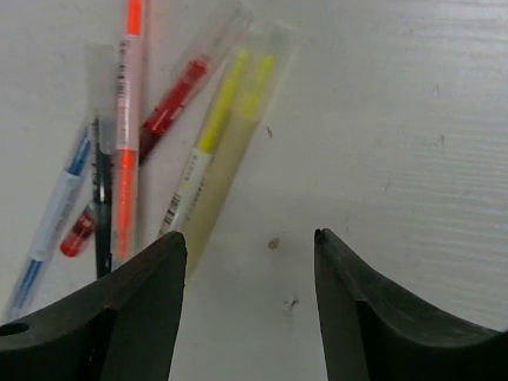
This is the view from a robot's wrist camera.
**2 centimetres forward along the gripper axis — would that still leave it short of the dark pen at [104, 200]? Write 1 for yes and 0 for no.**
1

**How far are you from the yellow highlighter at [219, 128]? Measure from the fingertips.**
roughly 6.4 centimetres

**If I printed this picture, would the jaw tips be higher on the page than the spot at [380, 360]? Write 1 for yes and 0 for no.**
1.

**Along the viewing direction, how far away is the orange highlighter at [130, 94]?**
Depth: 19.8 centimetres.

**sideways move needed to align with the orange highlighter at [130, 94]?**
About 5.2 centimetres left, I think.

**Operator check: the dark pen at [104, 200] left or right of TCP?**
Pretty sure it's left.

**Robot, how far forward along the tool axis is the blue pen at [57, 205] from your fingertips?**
Estimated 5.2 centimetres.

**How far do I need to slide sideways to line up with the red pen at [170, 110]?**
I'd say 3.5 centimetres left.

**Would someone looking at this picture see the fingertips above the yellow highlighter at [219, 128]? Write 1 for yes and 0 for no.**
0.

